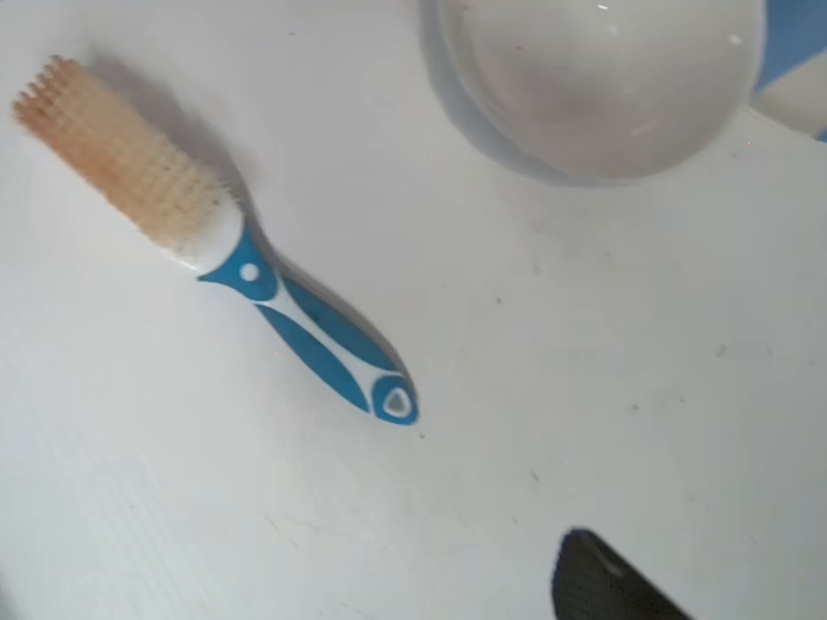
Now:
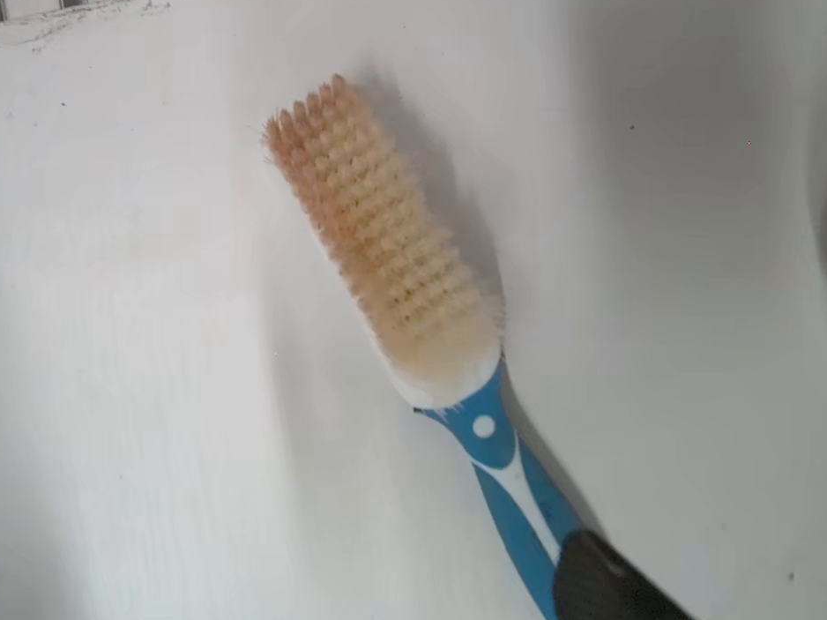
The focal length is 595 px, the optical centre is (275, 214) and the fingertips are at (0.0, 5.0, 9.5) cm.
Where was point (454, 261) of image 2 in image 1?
[176, 154]
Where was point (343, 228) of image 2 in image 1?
[90, 160]
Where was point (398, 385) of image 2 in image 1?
[180, 266]
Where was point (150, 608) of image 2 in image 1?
[48, 528]
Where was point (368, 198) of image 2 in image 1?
[100, 132]
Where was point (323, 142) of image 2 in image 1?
[57, 104]
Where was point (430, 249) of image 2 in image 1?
[155, 151]
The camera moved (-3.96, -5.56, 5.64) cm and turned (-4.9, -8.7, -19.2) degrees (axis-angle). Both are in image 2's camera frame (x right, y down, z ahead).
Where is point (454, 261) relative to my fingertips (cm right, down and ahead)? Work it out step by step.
In image 1: (176, 154)
Lens distortion: small
Without the rotation = (176, 154) rotated by (4.9, 8.7, 19.2) degrees = (299, 89)
Shift in y = 89 - 261 = -172 px
Pixels from centre = 89 - 214 = -125 px
Depth = (focal length · move down - pixels from centre · move ahead) / shift = (595 · (-5.56) - (-125) · 5.64) / (-172) = (-3308.2 - (-705)) / (-172) = -2603.2 / (-172) = 15.1 cm
Right of the camera = (x - centre x) · depth / focal length = (454 - 275) · 15.1 / 595 = 4.5 cm
Down from the camera = (y - centre y) · depth / focal length = (261 - 214) · 15.1 / 595 = 1.2 cm
From the fingertips = (right, down, depth) - fingertips = (4.5, 1.2, 15.1) - (0.0, 5.0, 9.5) = (4.5, -3.8, 5.6) cm
Would closing now pinch that exact spot? no
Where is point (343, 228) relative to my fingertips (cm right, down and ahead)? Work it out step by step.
In image 1: (90, 160)
Lens distortion: small
Without the rotation = (90, 160) rotated by (4.9, 8.7, 19.2) degrees = (217, 69)
Shift in y = 69 - 228 = -159 px
Pixels from centre = 69 - 214 = -145 px
Depth = (focal length · move down - pixels from centre · move ahead) / shift = (595 · (-5.56) - (-145) · 5.64) / (-159) = (-3308.2 - (-817.8)) / (-159) = -2490.4 / (-159) = 15.7 cm
Right of the camera = (x - centre x) · depth / focal length = (343 - 275) · 15.7 / 595 = 1.8 cm
Down from the camera = (y - centre y) · depth / focal length = (228 - 214) · 15.7 / 595 = 0.4 cm
From the fingertips = (right, down, depth) - fingertips = (1.8, 0.4, 15.7) - (0.0, 5.0, 9.5) = (1.8, -4.6, 6.2) cm
Would closing now pinch that exact spot? no
